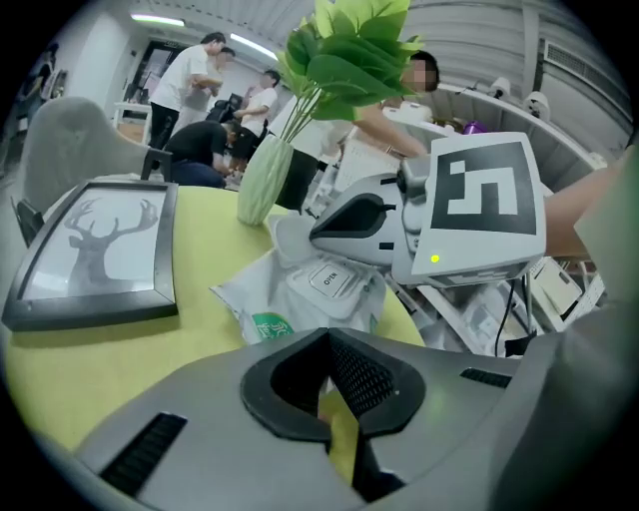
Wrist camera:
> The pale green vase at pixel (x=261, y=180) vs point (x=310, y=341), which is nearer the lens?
point (x=310, y=341)
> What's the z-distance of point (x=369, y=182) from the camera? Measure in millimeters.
approximately 144mm
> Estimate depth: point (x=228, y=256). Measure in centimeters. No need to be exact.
approximately 15cm
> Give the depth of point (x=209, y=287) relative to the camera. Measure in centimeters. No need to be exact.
approximately 11cm
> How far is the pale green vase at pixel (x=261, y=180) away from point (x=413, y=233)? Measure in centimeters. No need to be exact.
approximately 18cm
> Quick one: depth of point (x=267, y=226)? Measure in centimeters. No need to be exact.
approximately 24cm
